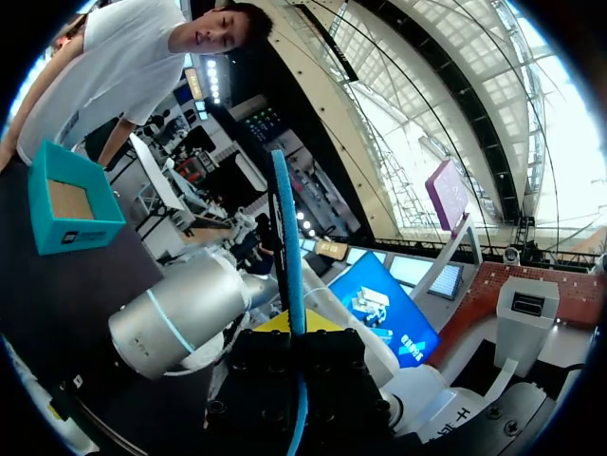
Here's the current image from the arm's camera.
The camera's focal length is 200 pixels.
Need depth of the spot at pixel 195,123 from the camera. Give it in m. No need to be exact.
Roughly 5.9 m
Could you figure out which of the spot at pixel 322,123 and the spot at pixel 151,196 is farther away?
The spot at pixel 322,123
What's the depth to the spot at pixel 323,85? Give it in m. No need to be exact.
Roughly 5.3 m
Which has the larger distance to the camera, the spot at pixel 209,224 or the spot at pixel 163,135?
The spot at pixel 163,135
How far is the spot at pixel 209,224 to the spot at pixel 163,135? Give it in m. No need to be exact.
Roughly 3.8 m
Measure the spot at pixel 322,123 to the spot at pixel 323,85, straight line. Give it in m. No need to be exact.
Roughly 1.4 m
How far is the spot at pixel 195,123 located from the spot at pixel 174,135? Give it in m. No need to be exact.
Roughly 1.1 m
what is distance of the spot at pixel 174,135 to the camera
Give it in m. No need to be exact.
Roughly 5.2 m
